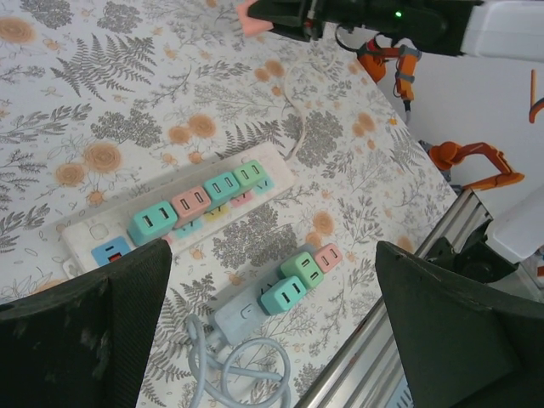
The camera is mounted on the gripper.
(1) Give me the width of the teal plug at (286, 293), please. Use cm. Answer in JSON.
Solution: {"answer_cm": 3}
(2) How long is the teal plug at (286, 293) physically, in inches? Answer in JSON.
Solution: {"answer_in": 2}
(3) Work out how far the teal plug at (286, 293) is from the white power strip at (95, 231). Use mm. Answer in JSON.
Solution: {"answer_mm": 211}
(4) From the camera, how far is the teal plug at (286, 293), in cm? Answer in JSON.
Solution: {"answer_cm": 37}
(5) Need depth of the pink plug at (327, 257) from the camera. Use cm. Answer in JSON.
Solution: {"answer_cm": 41}
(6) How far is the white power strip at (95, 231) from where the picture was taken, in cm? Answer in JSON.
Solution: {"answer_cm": 34}
